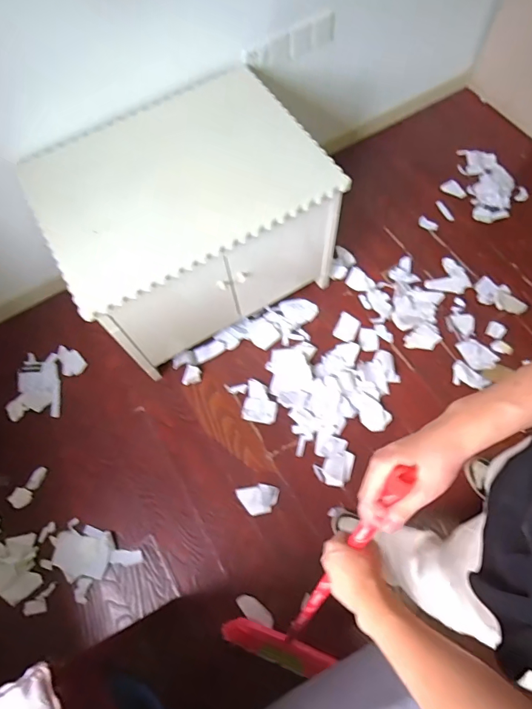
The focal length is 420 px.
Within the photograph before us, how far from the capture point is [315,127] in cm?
168.8

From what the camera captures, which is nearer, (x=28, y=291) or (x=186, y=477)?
(x=186, y=477)

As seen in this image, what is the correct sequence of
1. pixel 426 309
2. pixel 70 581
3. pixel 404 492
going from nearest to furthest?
pixel 404 492 < pixel 70 581 < pixel 426 309

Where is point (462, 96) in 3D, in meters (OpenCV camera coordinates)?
(0.903, -1.187, 1.918)

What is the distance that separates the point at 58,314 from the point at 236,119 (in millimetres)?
1028

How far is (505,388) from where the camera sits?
1.358 feet

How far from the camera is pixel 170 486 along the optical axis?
1.376 meters

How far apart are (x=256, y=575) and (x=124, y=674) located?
409 mm

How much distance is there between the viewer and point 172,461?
1.400 metres

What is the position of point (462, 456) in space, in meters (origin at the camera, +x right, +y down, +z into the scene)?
(0.194, 0.101, 0.414)

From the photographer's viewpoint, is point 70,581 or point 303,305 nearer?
point 70,581

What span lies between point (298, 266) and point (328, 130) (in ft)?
2.081

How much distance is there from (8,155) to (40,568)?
1.690 meters

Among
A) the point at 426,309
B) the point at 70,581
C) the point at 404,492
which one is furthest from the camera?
the point at 426,309

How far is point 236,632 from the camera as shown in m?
1.160

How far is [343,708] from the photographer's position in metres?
0.640

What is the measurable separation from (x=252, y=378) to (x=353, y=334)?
1.323ft

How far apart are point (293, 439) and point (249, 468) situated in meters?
0.175

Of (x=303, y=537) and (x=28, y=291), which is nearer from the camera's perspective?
(x=303, y=537)

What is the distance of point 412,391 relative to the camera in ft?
4.713

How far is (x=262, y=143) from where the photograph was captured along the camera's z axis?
1.333 meters

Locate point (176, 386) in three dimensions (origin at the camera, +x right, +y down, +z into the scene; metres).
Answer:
(-0.320, 0.113, 1.485)

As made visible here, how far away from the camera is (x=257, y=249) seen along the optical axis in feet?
4.846
